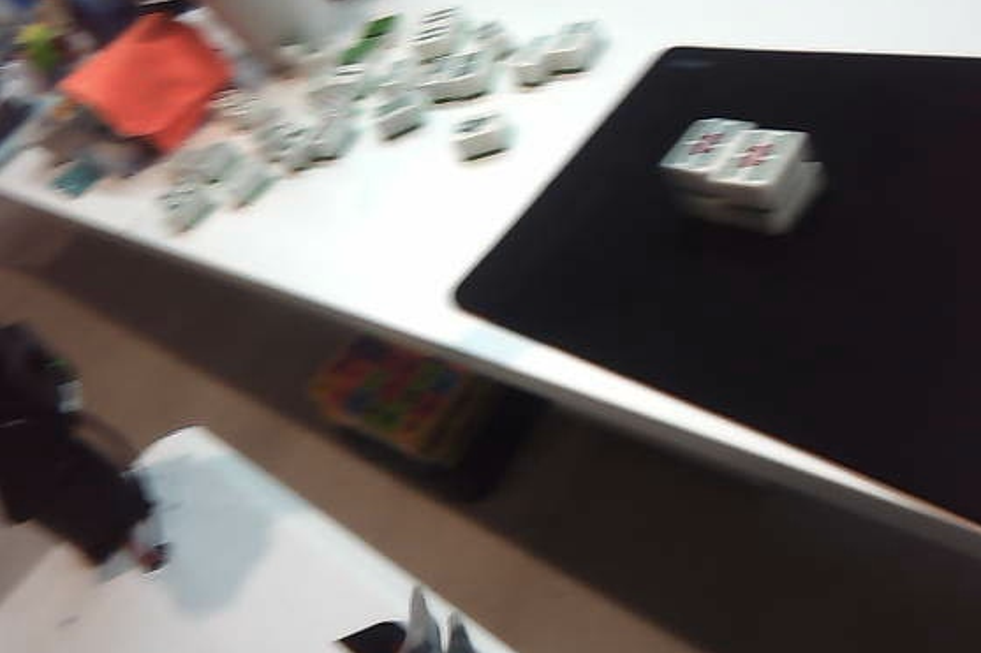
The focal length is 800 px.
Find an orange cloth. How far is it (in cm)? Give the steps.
Location: (155, 76)
Opposite edges: (109, 124), (198, 35)
Span in pixels = √((198 - 109)² + (124 - 35)²) = 126 px
Actual span ≈ 15.6 cm
Distance from the camera = focal length × actual span / span in pixels = 800 × 15.6 / 126 = 99.0 cm
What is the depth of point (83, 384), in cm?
227.7
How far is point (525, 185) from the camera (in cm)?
60.8
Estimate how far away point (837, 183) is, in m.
0.463
